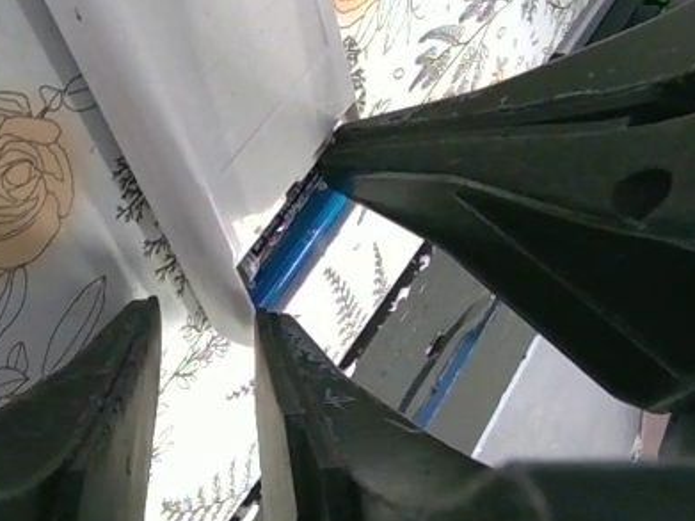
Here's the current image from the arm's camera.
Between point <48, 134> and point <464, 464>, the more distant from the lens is point <48, 134>.
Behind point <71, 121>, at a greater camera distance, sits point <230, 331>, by 4.4 cm.
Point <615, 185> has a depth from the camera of 11.2 cm.
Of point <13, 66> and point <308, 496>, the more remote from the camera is point <13, 66>.
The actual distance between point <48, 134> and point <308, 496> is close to 7.7 cm.
